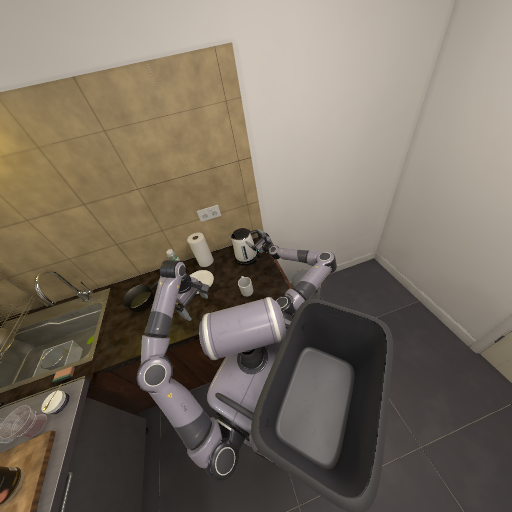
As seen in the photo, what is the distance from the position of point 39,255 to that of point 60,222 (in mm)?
286

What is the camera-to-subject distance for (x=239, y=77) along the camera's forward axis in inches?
41.37

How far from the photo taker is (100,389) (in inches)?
51.15

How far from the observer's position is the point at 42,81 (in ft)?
2.863

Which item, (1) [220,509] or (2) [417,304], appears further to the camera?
(2) [417,304]

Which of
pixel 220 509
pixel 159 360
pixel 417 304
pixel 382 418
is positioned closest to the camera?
pixel 382 418

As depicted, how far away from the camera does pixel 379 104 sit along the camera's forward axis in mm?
1337

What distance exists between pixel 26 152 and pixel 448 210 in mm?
2425

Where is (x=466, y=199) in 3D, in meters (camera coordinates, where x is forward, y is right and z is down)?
(1.353, 1.319, -0.354)

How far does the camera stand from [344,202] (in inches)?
69.47

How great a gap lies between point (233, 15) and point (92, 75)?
64.2 centimetres

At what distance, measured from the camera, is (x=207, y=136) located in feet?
3.818

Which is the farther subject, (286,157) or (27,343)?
(27,343)

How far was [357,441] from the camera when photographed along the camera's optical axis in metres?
0.502

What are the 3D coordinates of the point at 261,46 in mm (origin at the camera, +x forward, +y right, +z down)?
(1002, 26, -972)

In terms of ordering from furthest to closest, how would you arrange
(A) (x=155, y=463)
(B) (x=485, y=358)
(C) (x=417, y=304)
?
(C) (x=417, y=304), (B) (x=485, y=358), (A) (x=155, y=463)

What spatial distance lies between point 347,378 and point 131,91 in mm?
1443

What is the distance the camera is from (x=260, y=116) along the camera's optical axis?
118.5 centimetres

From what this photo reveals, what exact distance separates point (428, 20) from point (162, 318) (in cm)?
190.5

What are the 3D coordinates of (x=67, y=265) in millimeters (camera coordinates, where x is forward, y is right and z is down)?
(1395, -1218, 61)

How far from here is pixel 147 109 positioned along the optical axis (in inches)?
40.11

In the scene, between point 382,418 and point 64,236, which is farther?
point 64,236

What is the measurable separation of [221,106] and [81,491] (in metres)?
1.879
